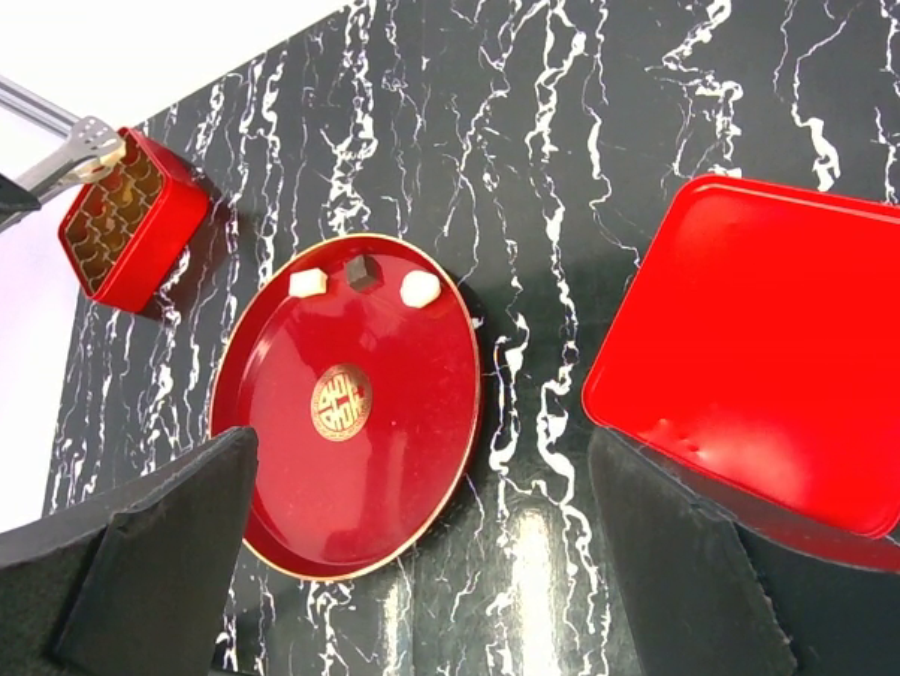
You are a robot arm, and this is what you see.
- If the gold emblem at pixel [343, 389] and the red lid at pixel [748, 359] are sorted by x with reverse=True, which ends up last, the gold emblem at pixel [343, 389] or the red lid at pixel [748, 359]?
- The gold emblem.
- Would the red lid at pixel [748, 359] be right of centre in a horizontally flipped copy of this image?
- No.
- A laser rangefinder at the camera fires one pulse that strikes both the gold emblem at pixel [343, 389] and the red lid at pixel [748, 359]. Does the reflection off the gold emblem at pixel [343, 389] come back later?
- Yes.
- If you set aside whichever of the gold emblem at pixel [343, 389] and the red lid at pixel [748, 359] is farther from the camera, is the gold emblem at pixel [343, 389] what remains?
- No.
